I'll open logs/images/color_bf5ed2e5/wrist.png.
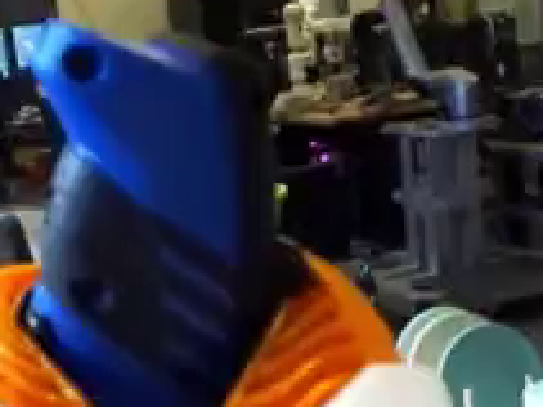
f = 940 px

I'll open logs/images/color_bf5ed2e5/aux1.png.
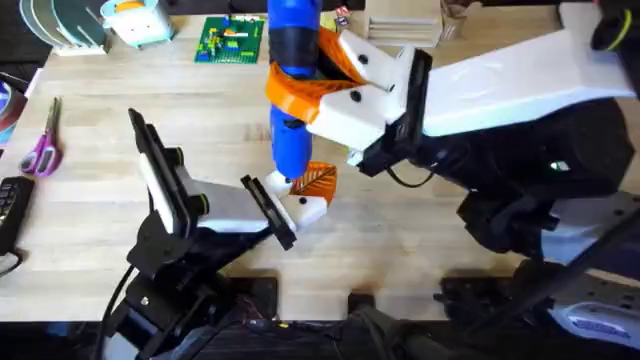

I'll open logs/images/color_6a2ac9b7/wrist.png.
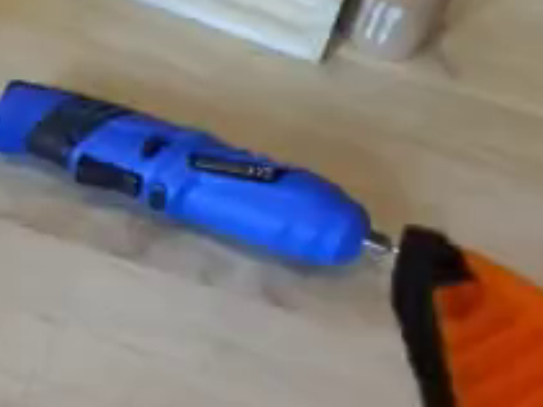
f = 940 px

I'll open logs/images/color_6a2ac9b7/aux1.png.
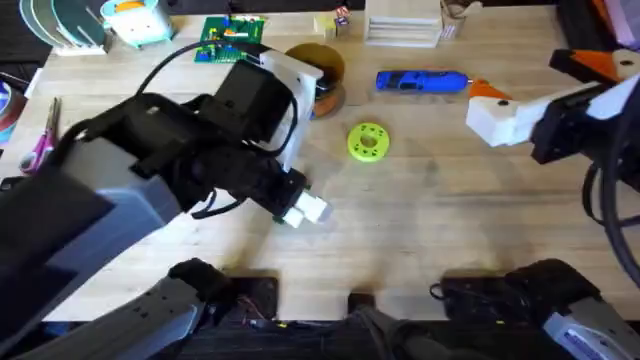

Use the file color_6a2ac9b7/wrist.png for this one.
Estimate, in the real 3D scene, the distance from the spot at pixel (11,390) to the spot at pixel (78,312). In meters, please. 0.05
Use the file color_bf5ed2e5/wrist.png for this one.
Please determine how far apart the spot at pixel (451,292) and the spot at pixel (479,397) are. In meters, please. 2.61
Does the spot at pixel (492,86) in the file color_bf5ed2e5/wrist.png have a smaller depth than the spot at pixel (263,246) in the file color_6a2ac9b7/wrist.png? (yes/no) no
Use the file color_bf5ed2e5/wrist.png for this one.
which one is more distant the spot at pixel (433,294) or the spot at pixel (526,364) spot at pixel (433,294)
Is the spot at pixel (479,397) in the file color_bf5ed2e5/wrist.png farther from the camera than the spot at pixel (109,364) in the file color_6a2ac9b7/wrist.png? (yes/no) yes
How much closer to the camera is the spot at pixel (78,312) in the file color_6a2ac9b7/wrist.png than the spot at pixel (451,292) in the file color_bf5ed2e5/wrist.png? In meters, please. 3.04
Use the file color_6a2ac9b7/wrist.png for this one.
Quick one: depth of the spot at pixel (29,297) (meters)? 0.46
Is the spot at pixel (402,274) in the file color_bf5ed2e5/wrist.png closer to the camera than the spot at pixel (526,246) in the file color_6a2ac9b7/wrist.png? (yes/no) no
